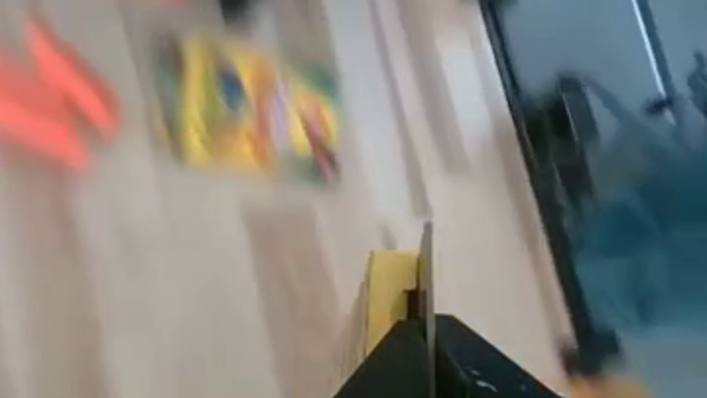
Prompt: Can you tell if pixel column 520, row 131 is more than 0.2 m away from the camera? Return JSON.
Response: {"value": true}

Prompt: Does the gap between the lens and pixel column 2, row 105 exceed 0.8 m? Return JSON.
Response: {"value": false}

Prompt: distance from camera to pixel column 67, row 397? [meters] Return JSON.
Response: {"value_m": 0.31}

Prompt: How far would I have to move to get from pixel column 22, row 77 to pixel column 144, row 115 in a straight line? [meters] Return JSON.
Response: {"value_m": 0.06}

Prompt: Now find how far pixel column 520, row 131 is from pixel column 10, row 83. [meters] Return JSON.
Response: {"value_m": 0.34}

Prompt: What depth would a depth sensor at the camera report for pixel column 144, row 115? [meters] Return JSON.
Response: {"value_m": 0.37}

Prompt: 0.24 m — is pixel column 10, row 83 closer than that to the camera? Return JSON.
Response: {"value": false}

